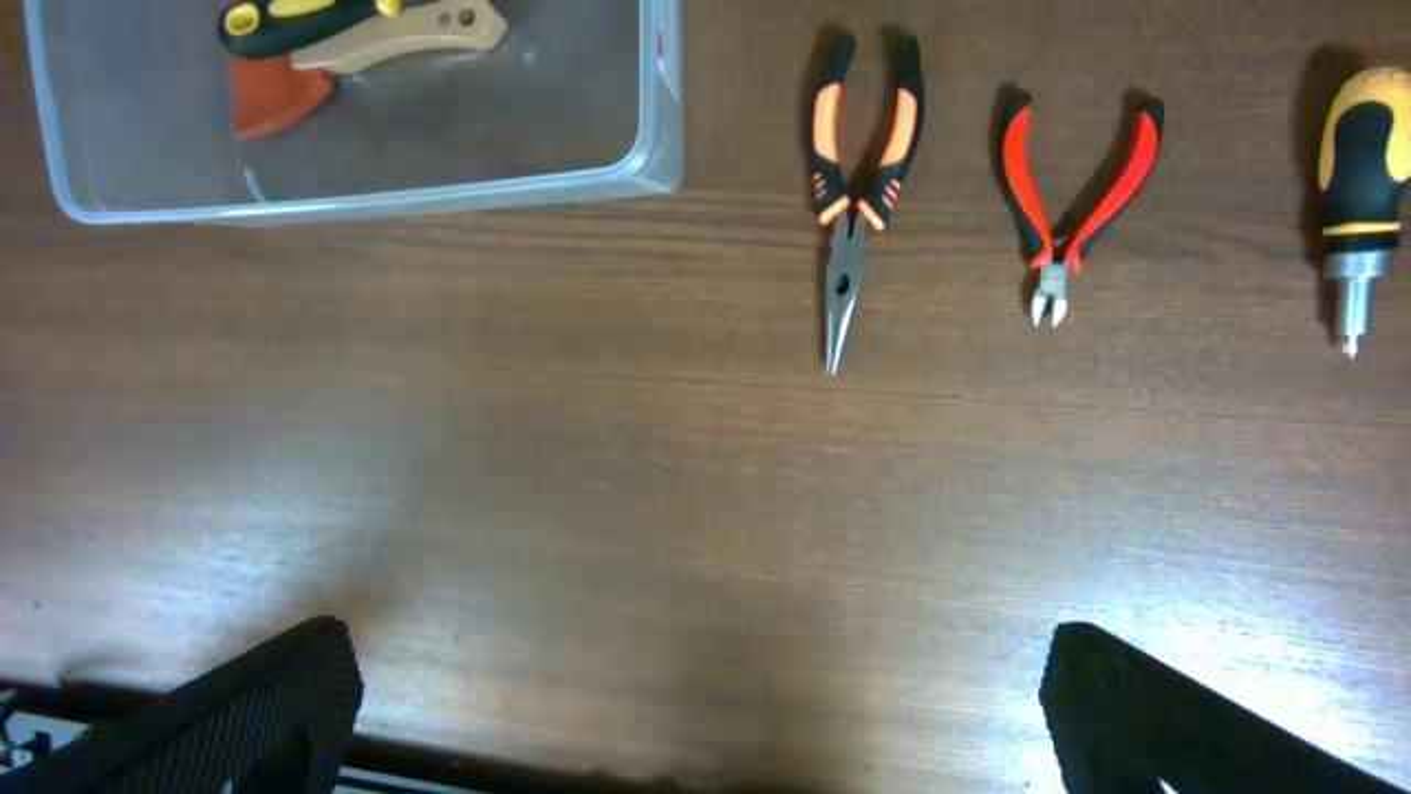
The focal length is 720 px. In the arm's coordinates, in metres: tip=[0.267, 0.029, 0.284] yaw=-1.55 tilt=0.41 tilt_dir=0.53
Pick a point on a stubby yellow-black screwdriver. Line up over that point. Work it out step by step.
Stubby yellow-black screwdriver: at (1363, 157)
Spot straight below the gripper: (816, 419)
Gap right in the image ~ 0.228 m
Gap up in the image ~ 0.119 m
Image right, in the arm's axes = (cos(yaw), sin(yaw)) = (cos(-1.55), sin(-1.55)) = (0.021, -1.000)
Image up, in the arm's axes = (-sin(yaw), cos(yaw)) = (1.000, 0.021)
Move = gap right * image right + gap up * image up = 0.228 * (0.021, -1.000) + 0.119 * (1.000, 0.021) = (0.124, -0.226) m
New position = tip + move = (0.267, 0.029) + (0.124, -0.226) = (0.391, -0.197) m
Distance to move = sqrt(0.124**2 + (-0.226)**2) = 0.258 m
Lined up before the move (within 0.02 m)? 0.258 >= 0.02, so no
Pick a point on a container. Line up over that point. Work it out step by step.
Container: at (536, 122)
Spot straight below the gripper: (816, 419)
Gap right in the image ~ -0.158 m
Gap up in the image ~ 0.164 m
Image right, in the arm's axes = (cos(yaw), sin(yaw)) = (cos(-1.55), sin(-1.55)) = (0.021, -1.000)
Image up, in the arm's axes = (-sin(yaw), cos(yaw)) = (1.000, 0.021)
Move = gap right * image right + gap up * image up = -0.158 * (0.021, -1.000) + 0.164 * (1.000, 0.021) = (0.161, 0.161) m
New position = tip + move = (0.267, 0.029) + (0.161, 0.161) = (0.428, 0.190) m
Distance to move = sqrt(0.161**2 + 0.161**2) = 0.228 m
Lined up before the move (within 0.02 m)? 0.228 >= 0.02, so no
